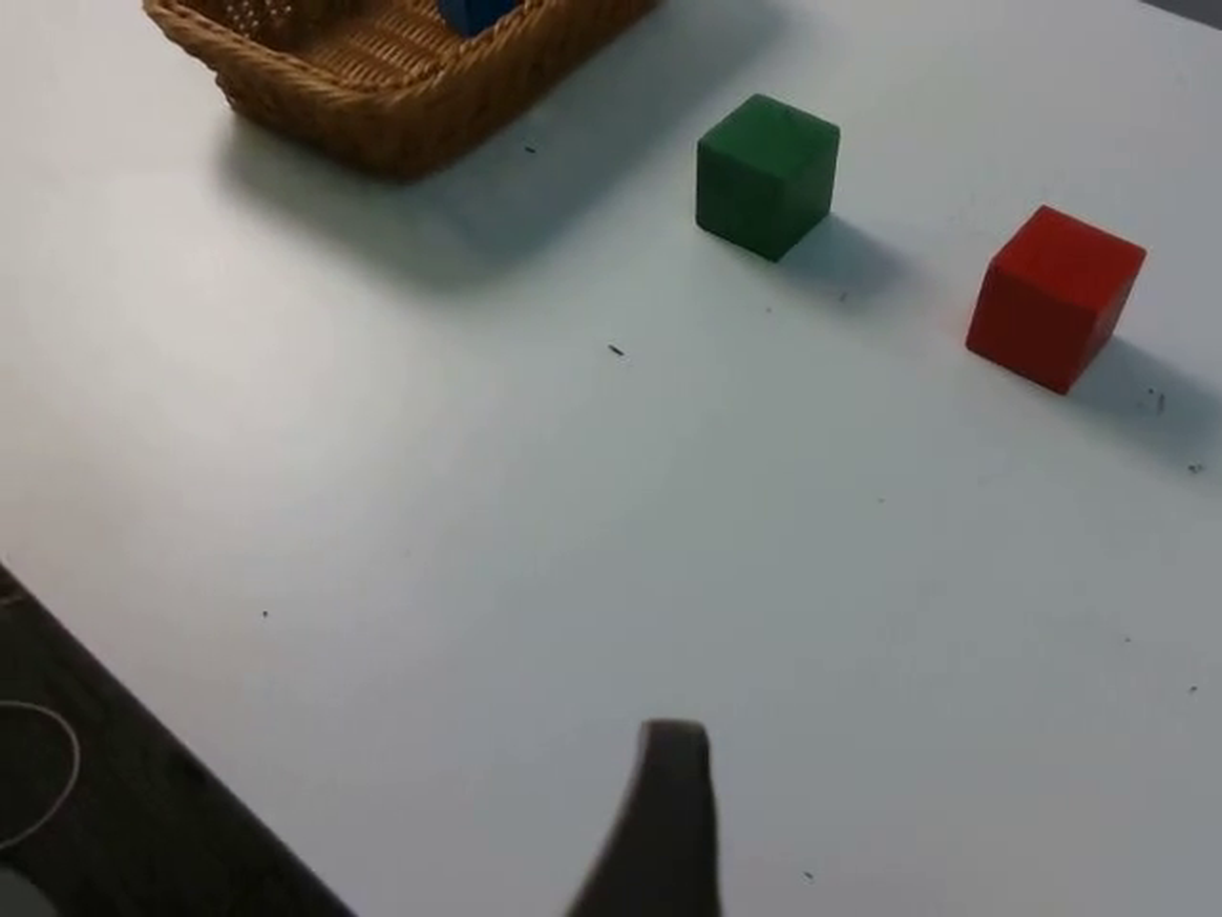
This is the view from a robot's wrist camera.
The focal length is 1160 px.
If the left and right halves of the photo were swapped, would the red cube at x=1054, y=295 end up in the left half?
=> yes
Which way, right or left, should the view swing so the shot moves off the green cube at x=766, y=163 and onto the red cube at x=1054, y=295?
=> right
